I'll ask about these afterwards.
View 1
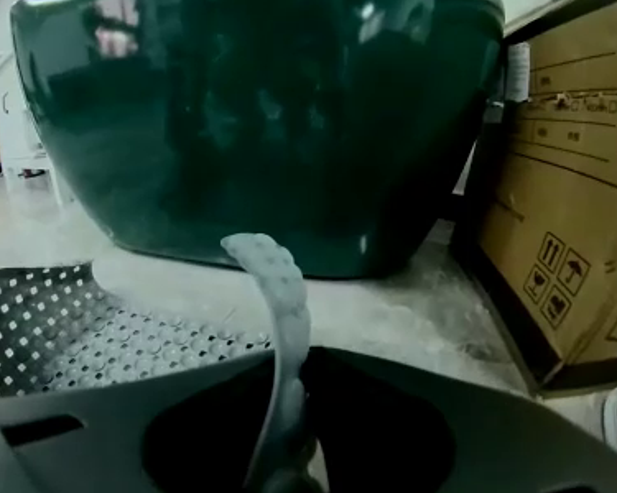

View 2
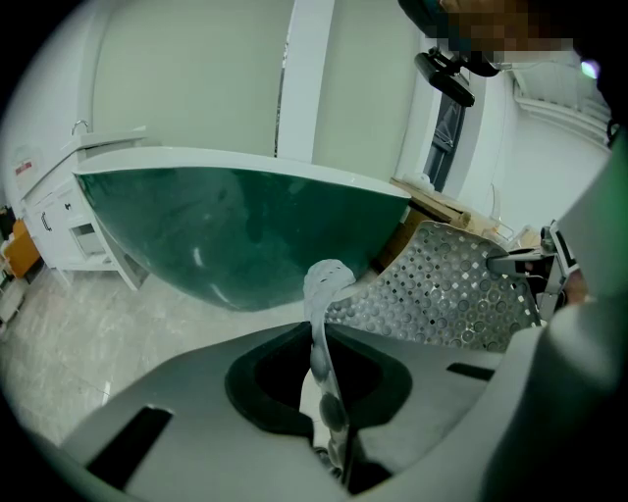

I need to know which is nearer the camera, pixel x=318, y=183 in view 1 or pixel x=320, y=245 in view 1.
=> pixel x=318, y=183 in view 1
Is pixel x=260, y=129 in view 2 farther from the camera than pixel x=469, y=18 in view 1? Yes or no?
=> yes
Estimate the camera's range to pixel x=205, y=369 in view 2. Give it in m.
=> roughly 0.043 m
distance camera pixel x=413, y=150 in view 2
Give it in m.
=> roughly 0.926 m
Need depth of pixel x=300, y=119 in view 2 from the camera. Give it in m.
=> roughly 0.685 m
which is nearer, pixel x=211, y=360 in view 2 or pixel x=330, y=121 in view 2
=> pixel x=211, y=360 in view 2
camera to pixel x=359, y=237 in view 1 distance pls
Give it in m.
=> roughly 0.400 m
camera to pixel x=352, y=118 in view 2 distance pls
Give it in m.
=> roughly 0.825 m
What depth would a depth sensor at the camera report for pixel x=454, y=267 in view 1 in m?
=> roughly 0.534 m
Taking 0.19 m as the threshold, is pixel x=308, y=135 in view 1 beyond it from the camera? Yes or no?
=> yes
